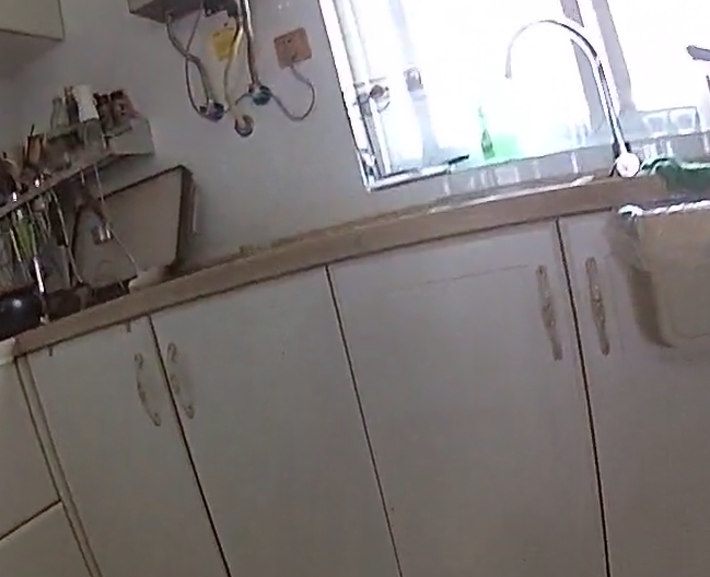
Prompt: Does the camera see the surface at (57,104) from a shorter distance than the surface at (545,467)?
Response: No.

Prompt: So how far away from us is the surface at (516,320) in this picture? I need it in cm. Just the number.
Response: 100.2

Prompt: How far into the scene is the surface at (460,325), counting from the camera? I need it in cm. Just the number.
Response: 103.4

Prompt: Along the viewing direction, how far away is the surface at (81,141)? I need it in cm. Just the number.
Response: 172.0

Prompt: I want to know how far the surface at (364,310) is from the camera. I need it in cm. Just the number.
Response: 108.4

